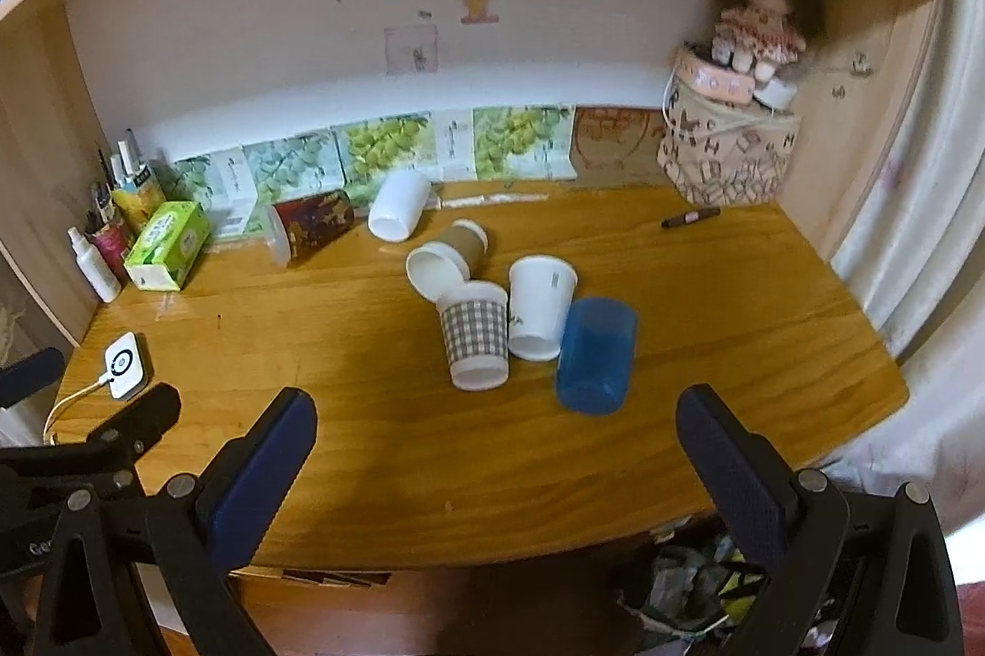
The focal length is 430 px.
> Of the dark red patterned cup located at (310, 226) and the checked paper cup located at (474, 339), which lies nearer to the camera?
I'd say the checked paper cup.
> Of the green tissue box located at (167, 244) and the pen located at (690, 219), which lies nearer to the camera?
I'd say the green tissue box.
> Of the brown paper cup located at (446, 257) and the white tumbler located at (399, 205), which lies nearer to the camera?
I'd say the brown paper cup.
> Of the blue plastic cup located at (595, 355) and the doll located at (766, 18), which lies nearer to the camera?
I'd say the blue plastic cup.
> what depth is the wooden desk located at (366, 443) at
Somewhere near 36.0 cm.
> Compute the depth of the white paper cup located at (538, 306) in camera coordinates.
40.6 cm from the camera.
